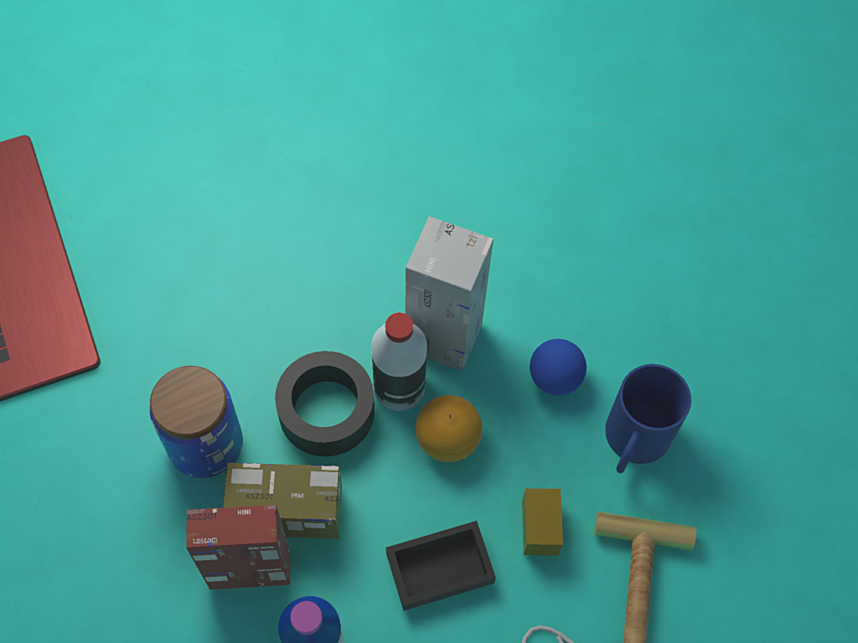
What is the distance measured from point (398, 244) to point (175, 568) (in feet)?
1.578

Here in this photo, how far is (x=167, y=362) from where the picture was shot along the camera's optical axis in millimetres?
1522

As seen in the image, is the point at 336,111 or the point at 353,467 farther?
the point at 336,111

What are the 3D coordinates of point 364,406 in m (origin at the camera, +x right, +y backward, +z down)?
(-0.073, -1.451, 0.097)

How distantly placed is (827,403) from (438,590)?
52.1 cm

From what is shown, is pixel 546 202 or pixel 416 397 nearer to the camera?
pixel 416 397

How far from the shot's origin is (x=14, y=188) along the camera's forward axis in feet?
5.272

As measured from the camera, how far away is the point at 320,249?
1592 mm

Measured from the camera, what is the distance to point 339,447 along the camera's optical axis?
1455 millimetres

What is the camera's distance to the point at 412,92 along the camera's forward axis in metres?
1.697

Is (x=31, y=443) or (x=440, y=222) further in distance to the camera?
(x=31, y=443)

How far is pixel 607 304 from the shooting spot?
5.140 ft

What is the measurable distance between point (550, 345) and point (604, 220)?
227 mm

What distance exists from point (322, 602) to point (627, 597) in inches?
13.59

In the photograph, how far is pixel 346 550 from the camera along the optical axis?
142.7cm

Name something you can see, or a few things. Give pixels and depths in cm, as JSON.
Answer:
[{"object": "ball", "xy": [558, 367], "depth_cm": 145.9}]

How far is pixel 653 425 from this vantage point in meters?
1.495

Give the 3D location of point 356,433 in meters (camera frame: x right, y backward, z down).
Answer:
(-0.082, -1.445, 0.127)
